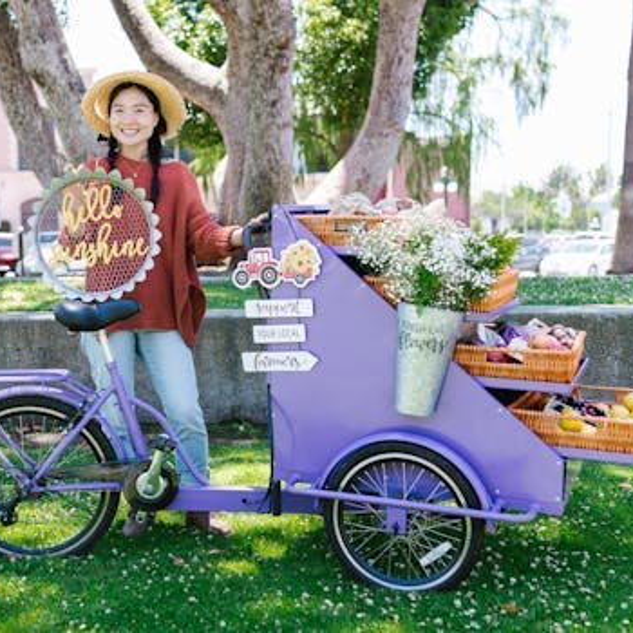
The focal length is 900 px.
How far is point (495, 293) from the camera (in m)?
3.479
